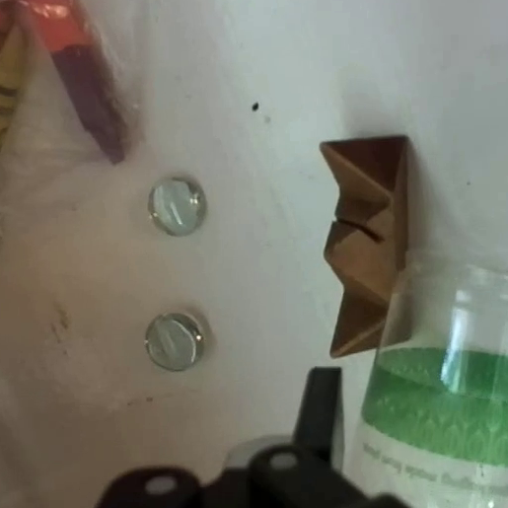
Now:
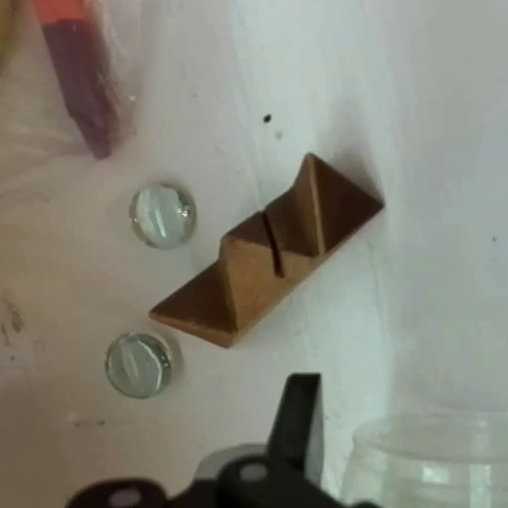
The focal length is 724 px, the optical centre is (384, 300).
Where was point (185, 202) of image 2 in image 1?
[195, 191]
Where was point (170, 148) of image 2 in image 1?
[175, 145]
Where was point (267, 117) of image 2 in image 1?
[255, 106]
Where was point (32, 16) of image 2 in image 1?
[41, 46]
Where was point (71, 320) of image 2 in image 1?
[111, 310]
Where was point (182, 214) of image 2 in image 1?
[194, 202]
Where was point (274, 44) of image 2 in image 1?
[252, 40]
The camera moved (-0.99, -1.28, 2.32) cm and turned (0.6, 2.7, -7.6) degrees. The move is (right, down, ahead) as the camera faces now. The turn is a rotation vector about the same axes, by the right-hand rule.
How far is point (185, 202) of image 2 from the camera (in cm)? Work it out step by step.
Same point in image 1: (195, 191)
Lens distortion: small
Without the rotation = (195, 191) rotated by (-0.6, -2.7, 7.6) degrees = (174, 171)
Shift in y = 171 − 202 = -31 px
Pixels from centre = 171 − 300 = -129 px
Depth = (focal length × move down − pixels from centre × move ahead) ÷ shift = (724 × (-1.28) − (-129) × 2.32) ÷ (-31) = (-926.72 − (-299.28)) ÷ (-31) = -627.44 ÷ (-31) = 20.2 cm
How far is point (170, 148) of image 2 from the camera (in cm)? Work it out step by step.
Same point in image 1: (175, 145)
Lens distortion: small
Without the rotation = (175, 145) rotated by (-0.6, -2.7, 7.6) degrees = (160, 122)
Shift in y = 122 − 148 = -26 px
Pixels from centre = 122 − 300 = -178 px
Depth = (focal length × move down − pixels from centre × move ahead) ÷ shift = (724 × (-1.28) − (-178) × 2.32) ÷ (-26) = (-926.72 − (-412.96)) ÷ (-26) = -513.76 ÷ (-26) = 19.8 cm
